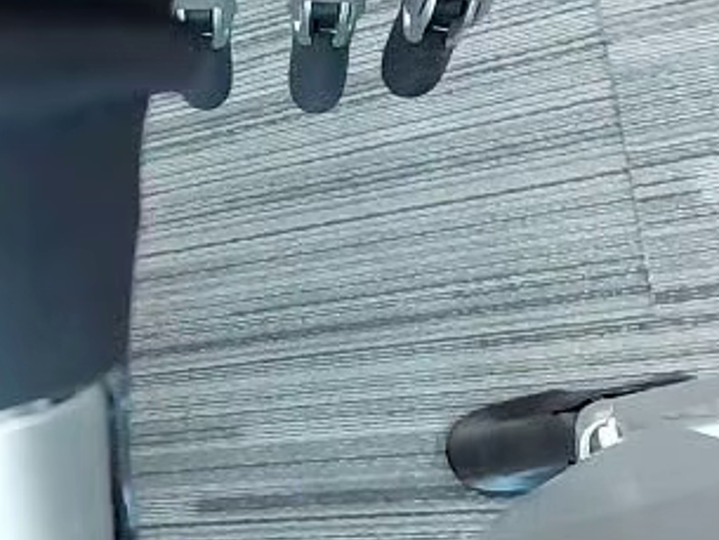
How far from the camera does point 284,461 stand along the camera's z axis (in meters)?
0.59

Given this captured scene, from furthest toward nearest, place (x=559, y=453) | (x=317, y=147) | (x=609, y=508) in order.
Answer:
(x=317, y=147)
(x=559, y=453)
(x=609, y=508)

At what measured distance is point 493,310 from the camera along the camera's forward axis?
0.58m

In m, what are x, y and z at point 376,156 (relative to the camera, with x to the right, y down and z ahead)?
(0.013, -0.097, 0.621)

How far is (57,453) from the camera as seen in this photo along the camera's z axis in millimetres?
61

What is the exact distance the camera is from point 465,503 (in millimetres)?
563

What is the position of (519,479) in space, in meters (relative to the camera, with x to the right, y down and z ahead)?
(0.111, 0.151, 0.542)

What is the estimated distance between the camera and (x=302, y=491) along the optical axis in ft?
1.92

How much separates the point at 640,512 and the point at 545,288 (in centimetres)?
41.7

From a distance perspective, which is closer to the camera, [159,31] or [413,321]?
[159,31]

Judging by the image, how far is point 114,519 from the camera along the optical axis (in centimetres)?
7.4

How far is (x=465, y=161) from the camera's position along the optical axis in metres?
0.61

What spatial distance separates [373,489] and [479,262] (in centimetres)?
19.8

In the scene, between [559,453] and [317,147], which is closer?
[559,453]

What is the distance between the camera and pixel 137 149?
6.3 centimetres

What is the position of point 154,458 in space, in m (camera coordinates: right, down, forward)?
(-0.183, 0.171, 0.614)

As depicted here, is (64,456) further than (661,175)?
No

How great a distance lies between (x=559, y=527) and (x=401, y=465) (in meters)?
0.41

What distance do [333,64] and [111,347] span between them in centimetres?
14.0

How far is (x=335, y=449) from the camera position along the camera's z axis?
0.59 metres

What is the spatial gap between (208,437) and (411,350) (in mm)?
191

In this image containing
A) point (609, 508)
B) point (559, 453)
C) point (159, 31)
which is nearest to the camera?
point (159, 31)

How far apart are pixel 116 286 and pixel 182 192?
0.61 meters
